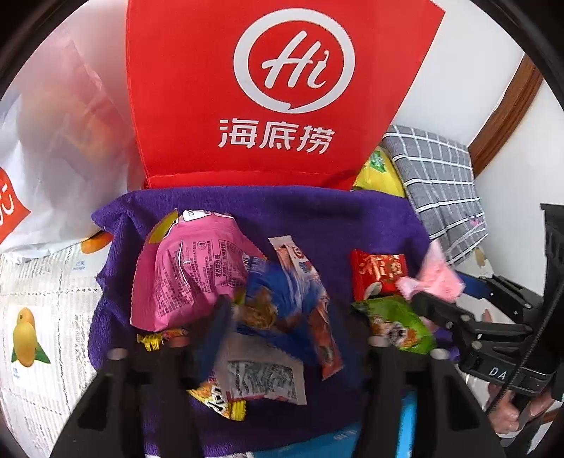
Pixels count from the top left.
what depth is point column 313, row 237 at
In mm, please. ~216 mm.
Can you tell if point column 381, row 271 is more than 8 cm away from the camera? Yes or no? Yes.
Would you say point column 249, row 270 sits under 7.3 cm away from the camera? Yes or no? No.
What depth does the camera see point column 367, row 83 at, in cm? ~12.3 cm.
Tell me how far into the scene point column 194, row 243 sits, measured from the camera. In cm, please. ~12.5 cm.
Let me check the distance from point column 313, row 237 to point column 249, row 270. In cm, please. ~9.5 cm.
